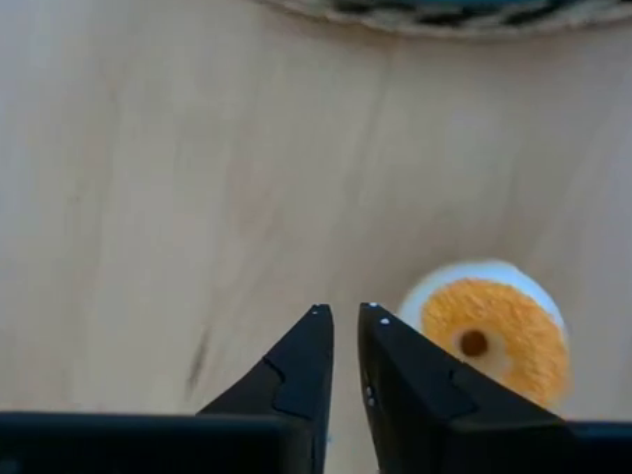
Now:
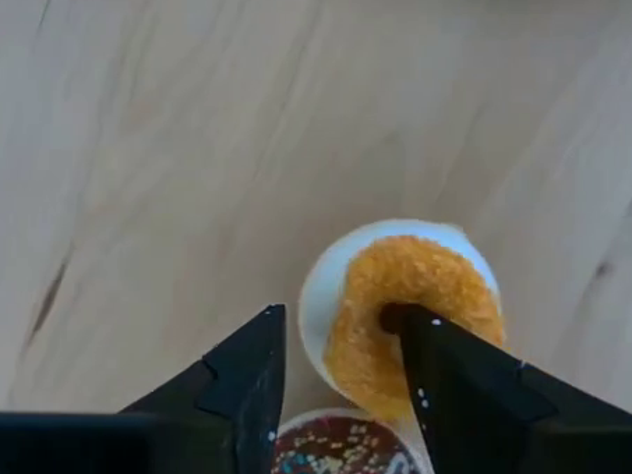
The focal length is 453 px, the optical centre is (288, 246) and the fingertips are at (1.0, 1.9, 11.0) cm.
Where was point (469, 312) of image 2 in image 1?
[528, 329]
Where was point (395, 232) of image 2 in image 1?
[453, 277]
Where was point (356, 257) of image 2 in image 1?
[425, 303]
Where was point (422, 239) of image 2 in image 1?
[474, 279]
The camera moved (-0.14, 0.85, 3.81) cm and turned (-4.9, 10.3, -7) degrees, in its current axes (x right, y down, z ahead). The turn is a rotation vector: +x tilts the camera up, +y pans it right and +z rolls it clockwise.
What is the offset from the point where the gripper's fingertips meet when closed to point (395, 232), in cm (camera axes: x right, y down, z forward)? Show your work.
In image 1: (453, 277)
Lens distortion: small
With the camera's turn undone = (453, 277) rotated by (4.9, -10.3, 7) degrees = (363, 252)
Shift in x = 363 - 395 = -32 px
Pixels from centre = 363 - 288 = 75 px
Depth = (focal length * move right - pixels from centre * move ahead) / shift = (453 * (-0.14) - 75 * 3.81) / (-32) = (-63.42 - 285.75) / (-32) = -349.17 / (-32) = 10.9 cm
Right of the camera = (x - centre x) * depth / focal length = (395 - 288) * 10.9 / 453 = 2.6 cm
Down from the camera = (y - centre y) * depth / focal length = (232 - 246) * 10.9 / 453 = -0.3 cm
From the fingertips = (right, down, depth) - fingertips = (2.6, -0.3, 10.9) - (1.0, 1.9, 11.0) = (1.6, -2.2, -0.1) cm
Would the fingertips close on that exact spot? no
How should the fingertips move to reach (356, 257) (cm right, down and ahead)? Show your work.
In image 1: (425, 303)
Lens distortion: small
With the camera's turn undone = (425, 303) rotated by (4.9, -10.3, 7) degrees = (334, 273)
Shift in x = 334 - 356 = -22 px
Pixels from centre = 334 - 288 = 46 px
Depth = (focal length * move right - pixels from centre * move ahead) / shift = (453 * (-0.14) - 46 * 3.81) / (-22) = (-63.42 - 175.26) / (-22) = -238.68 / (-22) = 10.8 cm
Right of the camera = (x - centre x) * depth / focal length = (356 - 288) * 10.8 / 453 = 1.6 cm
Down from the camera = (y - centre y) * depth / focal length = (257 - 246) * 10.8 / 453 = 0.3 cm
From the fingertips = (right, down, depth) - fingertips = (1.6, 0.3, 10.8) - (1.0, 1.9, 11.0) = (0.6, -1.6, -0.2) cm
Would the fingertips close on that exact spot? maybe
